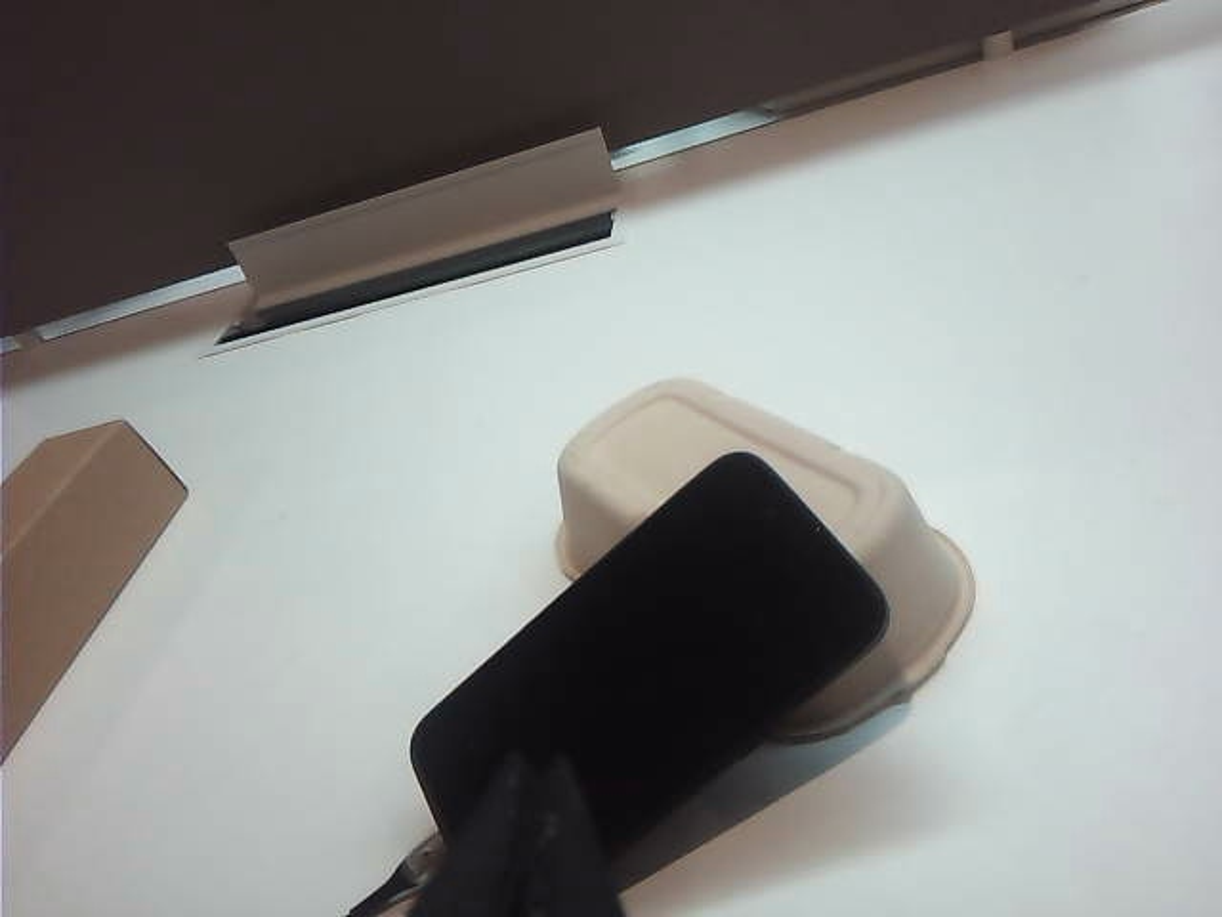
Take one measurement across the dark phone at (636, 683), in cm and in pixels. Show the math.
True size ≈ 7.9 cm
Opposite edges: (561, 596), (715, 773)
Apparent size = sqrt((715 - 561)^2 + (773 - 596)^2) = 235 px
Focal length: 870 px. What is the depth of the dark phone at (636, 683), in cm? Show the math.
Distance = focal length * true size / apparent size = 870 * 7.9 / 235 = 29.2 cm
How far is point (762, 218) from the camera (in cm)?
61.8
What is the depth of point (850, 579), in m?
0.263
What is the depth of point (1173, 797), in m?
0.248
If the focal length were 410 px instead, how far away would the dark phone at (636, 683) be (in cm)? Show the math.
Distance = focal length * true size / apparent size = 410 * 7.9 / 235 = 13.8 cm
